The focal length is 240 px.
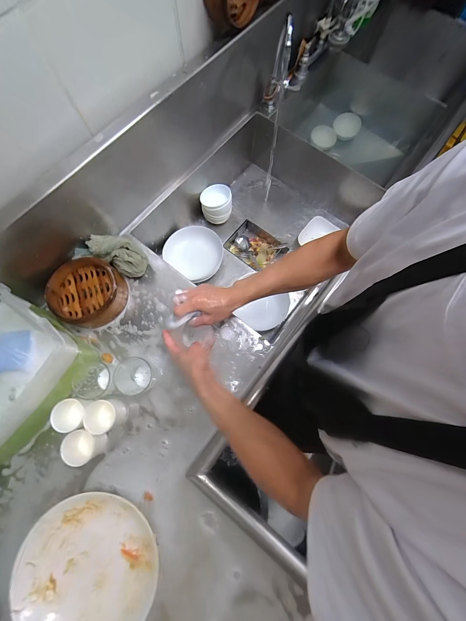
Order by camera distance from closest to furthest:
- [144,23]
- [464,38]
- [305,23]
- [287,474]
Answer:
1. [287,474]
2. [144,23]
3. [305,23]
4. [464,38]

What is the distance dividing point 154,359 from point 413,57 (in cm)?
162.0

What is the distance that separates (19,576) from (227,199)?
3.373ft

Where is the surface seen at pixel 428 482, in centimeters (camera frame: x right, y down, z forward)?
(13.4, 11.8, 16.7)

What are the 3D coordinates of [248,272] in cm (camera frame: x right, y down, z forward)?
(5.7, -13.9, 88.8)

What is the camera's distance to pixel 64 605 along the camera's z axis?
45.5 cm

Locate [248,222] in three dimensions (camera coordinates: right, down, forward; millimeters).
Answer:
(62, -342, 943)

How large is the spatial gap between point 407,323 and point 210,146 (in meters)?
0.795

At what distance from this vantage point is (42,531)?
0.478 meters

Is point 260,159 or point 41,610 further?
point 260,159

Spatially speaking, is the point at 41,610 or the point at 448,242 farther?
the point at 41,610

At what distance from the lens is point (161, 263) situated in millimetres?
659

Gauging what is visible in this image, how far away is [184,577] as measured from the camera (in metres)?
0.477

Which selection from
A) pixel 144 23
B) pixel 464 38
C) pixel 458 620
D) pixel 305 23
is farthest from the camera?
pixel 464 38

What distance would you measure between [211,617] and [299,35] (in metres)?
1.561

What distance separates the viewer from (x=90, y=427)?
0.506 metres

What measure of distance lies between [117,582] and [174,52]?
1.172 meters

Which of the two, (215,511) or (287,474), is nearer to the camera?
(287,474)

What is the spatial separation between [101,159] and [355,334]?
0.610 m

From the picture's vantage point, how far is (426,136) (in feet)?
3.046

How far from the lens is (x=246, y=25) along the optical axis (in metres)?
0.609

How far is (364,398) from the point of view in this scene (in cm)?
24.6

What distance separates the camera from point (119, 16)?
19.05 inches
